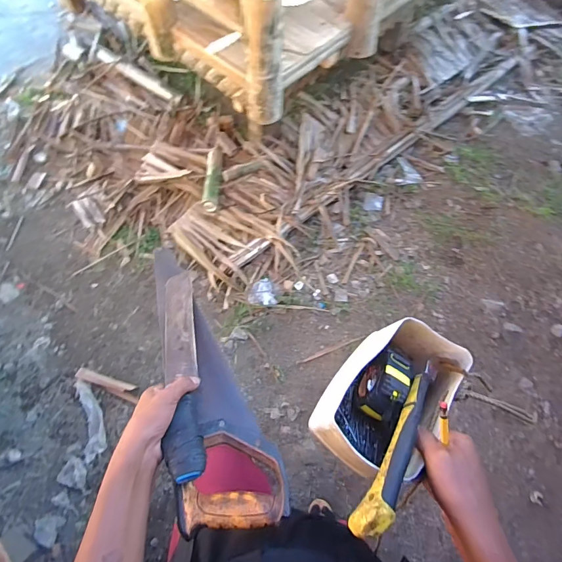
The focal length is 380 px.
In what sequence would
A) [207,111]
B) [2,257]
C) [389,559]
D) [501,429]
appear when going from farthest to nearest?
1. [207,111]
2. [2,257]
3. [501,429]
4. [389,559]

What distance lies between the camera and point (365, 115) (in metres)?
2.04

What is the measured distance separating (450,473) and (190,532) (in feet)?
0.95

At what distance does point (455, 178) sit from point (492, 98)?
2.369ft

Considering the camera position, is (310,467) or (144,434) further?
(310,467)

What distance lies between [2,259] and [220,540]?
5.730ft

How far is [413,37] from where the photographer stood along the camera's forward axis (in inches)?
88.42

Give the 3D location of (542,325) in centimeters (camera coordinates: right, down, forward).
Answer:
(110.7, 18.8, 160.7)

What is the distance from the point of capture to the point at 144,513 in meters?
0.42

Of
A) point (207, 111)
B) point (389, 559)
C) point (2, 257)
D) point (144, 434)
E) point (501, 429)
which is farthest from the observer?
point (207, 111)

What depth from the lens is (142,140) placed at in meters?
1.93

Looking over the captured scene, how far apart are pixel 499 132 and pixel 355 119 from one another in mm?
810

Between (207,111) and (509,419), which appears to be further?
(207,111)

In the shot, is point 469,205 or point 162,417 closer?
point 162,417

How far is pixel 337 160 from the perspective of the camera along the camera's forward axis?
1.95 meters

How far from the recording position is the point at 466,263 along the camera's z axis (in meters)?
1.74

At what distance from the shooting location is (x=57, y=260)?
1.74 metres

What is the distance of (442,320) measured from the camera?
1599 millimetres

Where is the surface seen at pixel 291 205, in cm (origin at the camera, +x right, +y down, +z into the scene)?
(5.1, -35.5, 177.8)

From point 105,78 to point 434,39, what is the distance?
1943 millimetres

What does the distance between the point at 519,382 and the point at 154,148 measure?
1932mm

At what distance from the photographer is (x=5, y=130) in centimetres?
198.5

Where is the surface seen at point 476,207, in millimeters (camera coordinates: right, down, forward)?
(957, -358, 1855)
